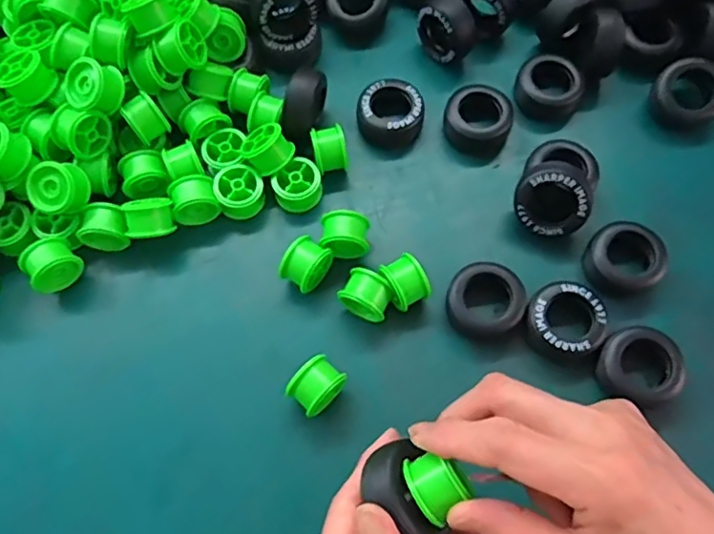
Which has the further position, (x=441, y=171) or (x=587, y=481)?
(x=441, y=171)

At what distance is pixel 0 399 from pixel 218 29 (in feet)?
0.967

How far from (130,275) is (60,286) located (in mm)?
44

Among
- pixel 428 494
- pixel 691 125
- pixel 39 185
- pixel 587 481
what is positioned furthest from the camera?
pixel 691 125

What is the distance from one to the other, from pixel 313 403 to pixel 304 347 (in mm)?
49

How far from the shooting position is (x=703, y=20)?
436 millimetres

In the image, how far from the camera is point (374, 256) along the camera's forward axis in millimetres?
419

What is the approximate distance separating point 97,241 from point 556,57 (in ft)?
1.183

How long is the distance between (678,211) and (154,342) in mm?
381

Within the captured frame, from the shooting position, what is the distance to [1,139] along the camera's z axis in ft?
1.241

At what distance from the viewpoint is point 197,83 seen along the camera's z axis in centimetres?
43.3

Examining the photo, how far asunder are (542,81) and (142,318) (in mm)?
342

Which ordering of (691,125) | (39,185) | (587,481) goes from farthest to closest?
(691,125) > (39,185) > (587,481)

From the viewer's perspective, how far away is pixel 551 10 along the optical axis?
0.459 meters

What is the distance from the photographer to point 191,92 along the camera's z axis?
43.2 cm

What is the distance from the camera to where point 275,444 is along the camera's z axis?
37.3 centimetres

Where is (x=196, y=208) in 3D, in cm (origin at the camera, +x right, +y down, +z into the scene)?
(-11.1, -4.1, 41.3)

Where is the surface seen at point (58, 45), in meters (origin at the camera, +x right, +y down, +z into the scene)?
(-0.199, -0.148, 0.399)

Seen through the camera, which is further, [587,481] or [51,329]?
[51,329]

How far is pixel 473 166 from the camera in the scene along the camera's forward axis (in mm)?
447

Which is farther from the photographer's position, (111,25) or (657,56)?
(657,56)

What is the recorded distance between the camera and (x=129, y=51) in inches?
15.95

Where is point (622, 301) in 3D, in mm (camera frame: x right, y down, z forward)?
(181, 24, 407)
